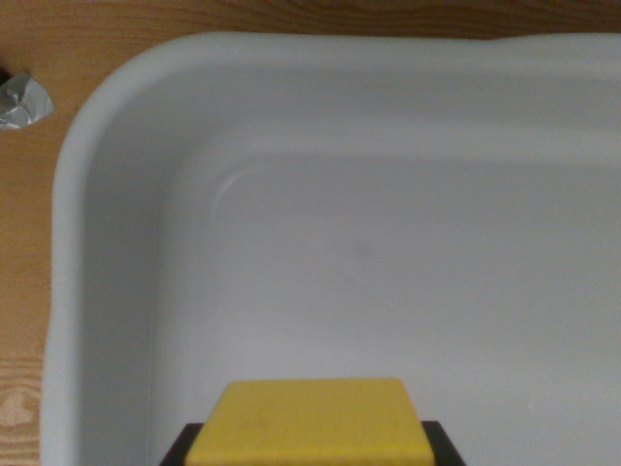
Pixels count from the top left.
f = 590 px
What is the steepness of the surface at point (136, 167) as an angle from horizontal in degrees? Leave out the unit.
80
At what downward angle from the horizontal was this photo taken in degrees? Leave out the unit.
86
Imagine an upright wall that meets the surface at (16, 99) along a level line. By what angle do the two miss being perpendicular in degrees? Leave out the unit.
28
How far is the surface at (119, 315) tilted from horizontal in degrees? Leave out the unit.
82
